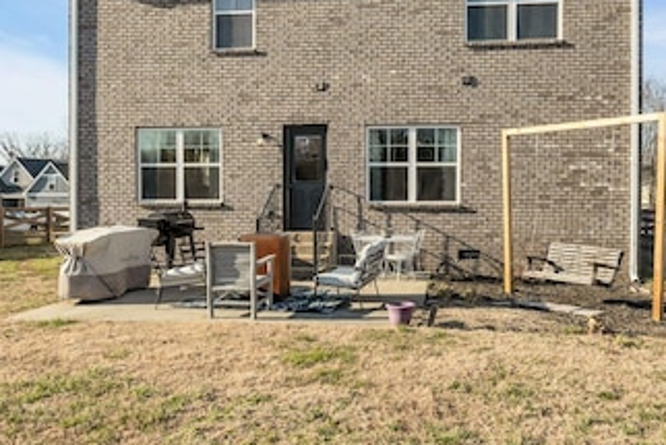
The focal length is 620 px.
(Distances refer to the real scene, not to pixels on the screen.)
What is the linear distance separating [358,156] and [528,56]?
3.76 metres

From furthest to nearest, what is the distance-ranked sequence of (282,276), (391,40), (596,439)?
(391,40) > (282,276) > (596,439)

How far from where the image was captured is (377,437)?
440 centimetres

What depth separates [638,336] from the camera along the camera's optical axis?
23.6ft

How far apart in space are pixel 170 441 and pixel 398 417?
1654 mm

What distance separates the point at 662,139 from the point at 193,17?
9420 mm

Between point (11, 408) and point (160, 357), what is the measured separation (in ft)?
5.34

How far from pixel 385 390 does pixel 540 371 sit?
160cm

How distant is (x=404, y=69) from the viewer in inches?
469

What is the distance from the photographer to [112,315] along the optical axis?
873 cm

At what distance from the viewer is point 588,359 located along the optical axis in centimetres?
624

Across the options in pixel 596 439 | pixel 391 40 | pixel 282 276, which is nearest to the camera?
pixel 596 439

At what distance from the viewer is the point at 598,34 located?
36.1 ft

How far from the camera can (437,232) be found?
11.9m

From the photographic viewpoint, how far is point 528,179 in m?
11.4

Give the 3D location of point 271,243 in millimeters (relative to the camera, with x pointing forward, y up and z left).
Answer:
(9526, -303, 892)

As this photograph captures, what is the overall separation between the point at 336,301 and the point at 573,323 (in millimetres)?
3400

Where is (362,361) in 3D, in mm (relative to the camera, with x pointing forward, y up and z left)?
(6347, -1405, -325)

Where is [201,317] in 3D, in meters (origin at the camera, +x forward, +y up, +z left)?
(8.52, -1.26, 1.72)

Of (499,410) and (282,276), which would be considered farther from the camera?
(282,276)

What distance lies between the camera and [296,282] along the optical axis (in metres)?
11.6
